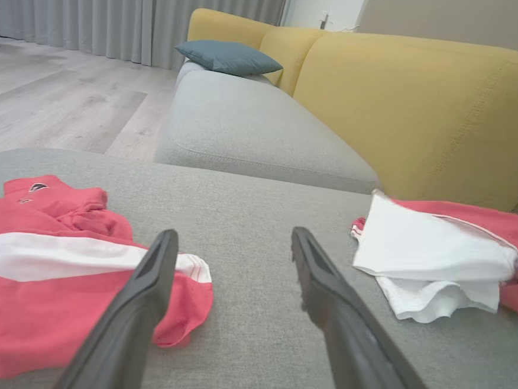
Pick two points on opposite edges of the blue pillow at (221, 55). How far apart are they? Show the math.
True span ≈ 64.6 cm
Opposite edges: (176, 46), (282, 69)
Apparent span = √((282 - 176)² + (69 - 46)²) = 108 px
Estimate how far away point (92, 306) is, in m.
0.173
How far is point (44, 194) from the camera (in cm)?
23.5
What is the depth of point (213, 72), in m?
1.410
